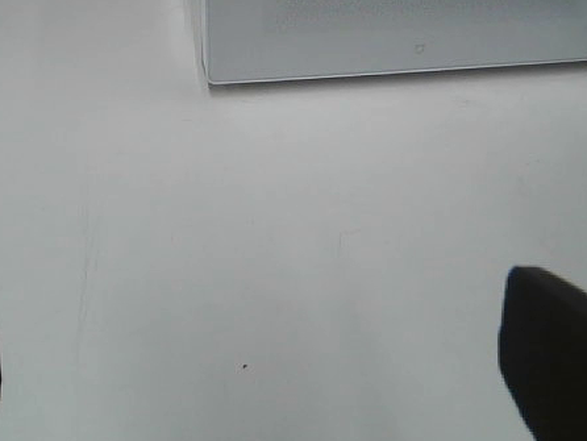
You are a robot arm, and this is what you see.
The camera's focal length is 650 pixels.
distance camera the spot at (99, 152)
Measure in inches.
19.4 inches

distance camera the spot at (137, 312)
Measure in inches.
16.2 inches

distance camera the spot at (142, 274)
Measure in inches.
16.9 inches

distance camera the spot at (254, 371)
Measure in inches.
15.5 inches

